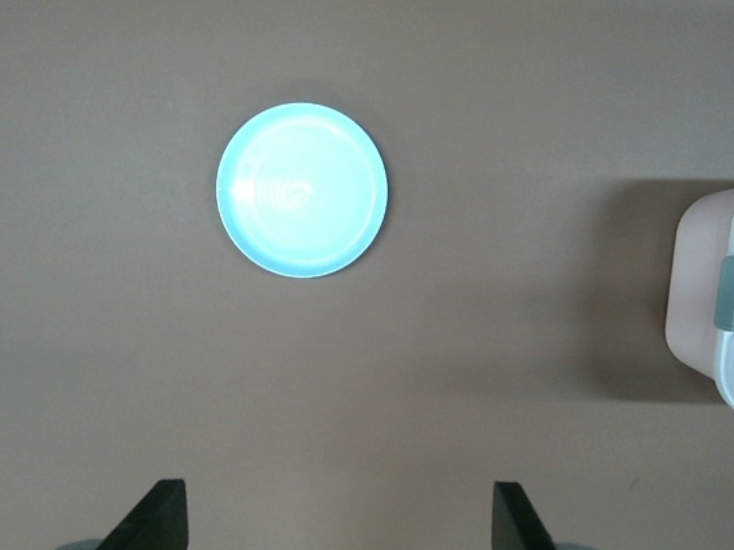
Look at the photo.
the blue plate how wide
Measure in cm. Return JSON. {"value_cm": 18.7}
